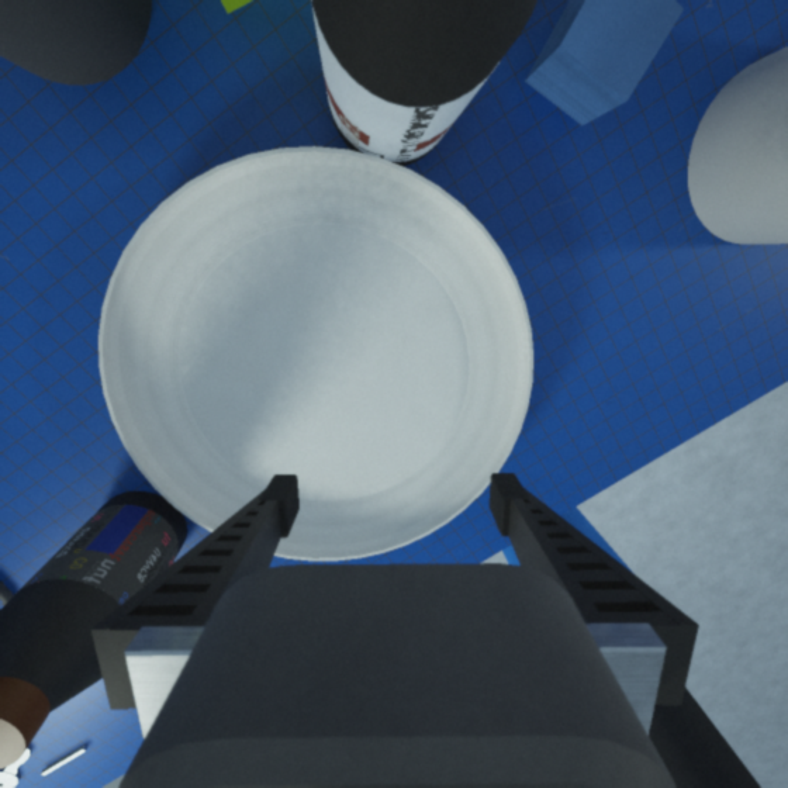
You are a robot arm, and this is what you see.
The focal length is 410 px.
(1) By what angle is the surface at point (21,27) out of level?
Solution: 90°
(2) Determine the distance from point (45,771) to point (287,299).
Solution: 41.1cm
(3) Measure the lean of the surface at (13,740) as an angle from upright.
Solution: 90°
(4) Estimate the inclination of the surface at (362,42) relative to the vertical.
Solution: 28°
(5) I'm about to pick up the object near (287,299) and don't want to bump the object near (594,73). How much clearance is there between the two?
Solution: 6.6cm
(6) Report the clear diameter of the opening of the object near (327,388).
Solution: 22.0cm
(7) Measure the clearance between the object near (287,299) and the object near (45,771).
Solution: 23.9cm
